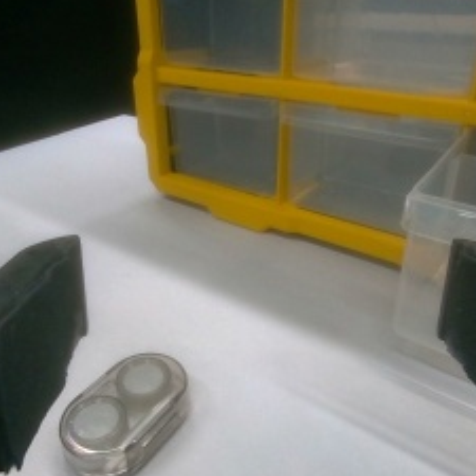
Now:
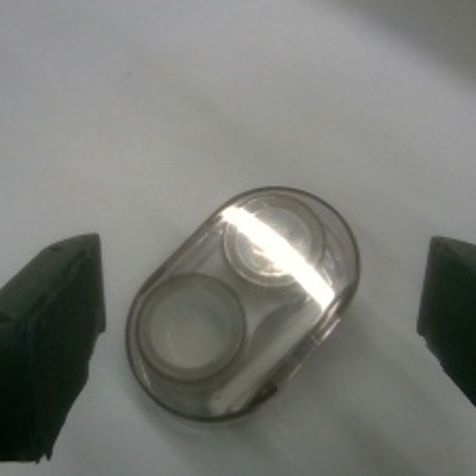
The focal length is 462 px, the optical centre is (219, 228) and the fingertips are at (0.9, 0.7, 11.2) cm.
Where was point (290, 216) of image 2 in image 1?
[155, 367]
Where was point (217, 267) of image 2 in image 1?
[114, 392]
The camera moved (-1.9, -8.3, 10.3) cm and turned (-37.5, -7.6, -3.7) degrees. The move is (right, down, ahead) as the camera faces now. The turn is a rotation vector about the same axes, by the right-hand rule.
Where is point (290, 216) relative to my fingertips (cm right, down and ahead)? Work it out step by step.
In image 1: (155, 367)
Lens distortion: small
With the camera's turn undone = (155, 367) rotated by (37.5, 7.6, 3.7) degrees = (219, 50)
Shift in y = 50 - 216 = -166 px
Pixels from centre = 50 - 228 = -178 px
Depth = (focal length * move down - pixels from centre * move ahead) / shift = (462 * (-8.3) - (-178) * 10.3) / (-166) = (-3834.6 - (-1833.4)) / (-166) = -2001.2 / (-166) = 12.1 cm
Right of the camera = (x - centre x) * depth / focal length = (290 - 219) * 12.1 / 462 = 1.9 cm
Down from the camera = (y - centre y) * depth / focal length = (216 - 228) * 12.1 / 462 = -0.3 cm
From the fingertips = (right, down, depth) - fingertips = (1.9, -0.3, 12.1) - (0.9, 0.7, 11.2) = (1.0, -1.0, 0.9) cm
Between the fingers? maybe
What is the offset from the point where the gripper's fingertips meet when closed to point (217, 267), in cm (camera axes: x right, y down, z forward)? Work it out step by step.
In image 1: (114, 392)
Lens distortion: small
With the camera's turn undone = (114, 392) rotated by (37.5, 7.6, 3.7) degrees = (179, 73)
Shift in y = 73 - 267 = -194 px
Pixels from centre = 73 - 228 = -155 px
Depth = (focal length * move down - pixels from centre * move ahead) / shift = (462 * (-8.3) - (-155) * 10.3) / (-194) = (-3834.6 - (-1596.5)) / (-194) = -2238.1 / (-194) = 11.5 cm
Right of the camera = (x - centre x) * depth / focal length = (217 - 219) * 11.5 / 462 = 0.0 cm
Down from the camera = (y - centre y) * depth / focal length = (267 - 228) * 11.5 / 462 = 1.0 cm
From the fingertips = (right, down, depth) - fingertips = (0.0, 1.0, 11.5) - (0.9, 0.7, 11.2) = (-0.9, 0.3, 0.3) cm
Between the fingers? yes
